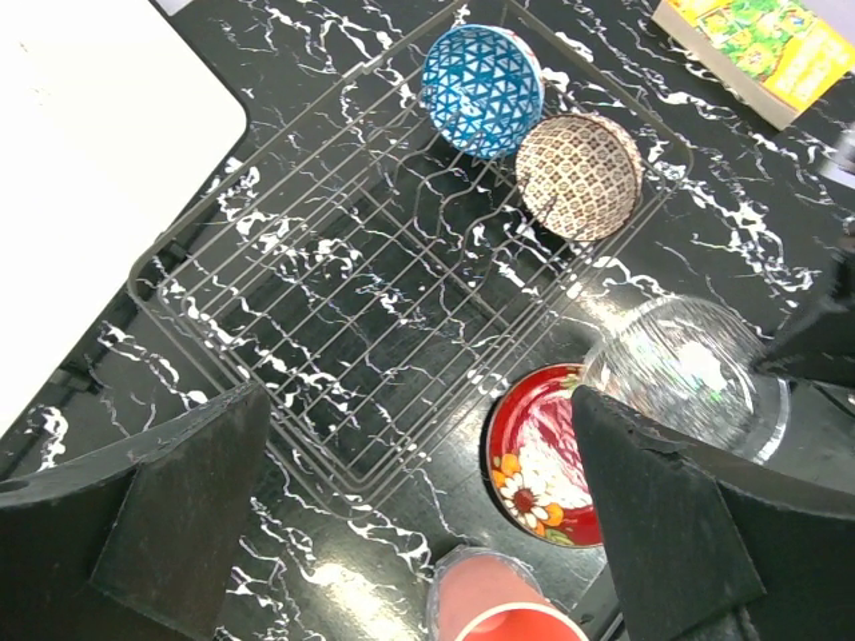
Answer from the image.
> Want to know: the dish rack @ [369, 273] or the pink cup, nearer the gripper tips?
pink cup
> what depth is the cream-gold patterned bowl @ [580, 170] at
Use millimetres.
451
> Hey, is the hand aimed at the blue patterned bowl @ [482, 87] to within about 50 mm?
no
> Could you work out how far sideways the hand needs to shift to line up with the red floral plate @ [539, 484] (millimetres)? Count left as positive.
-99
